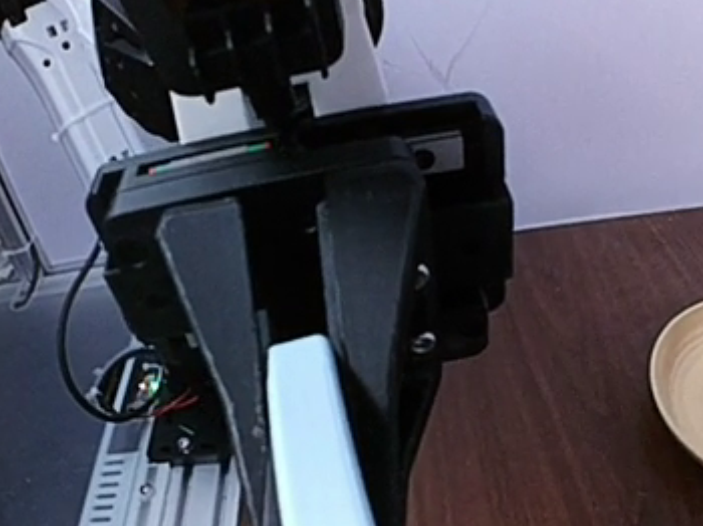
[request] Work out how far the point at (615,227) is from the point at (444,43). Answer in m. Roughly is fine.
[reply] 0.25 metres
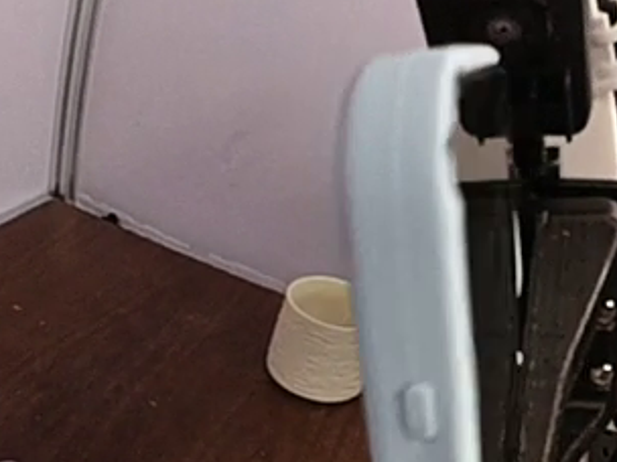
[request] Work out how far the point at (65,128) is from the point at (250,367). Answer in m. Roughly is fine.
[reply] 0.44 metres
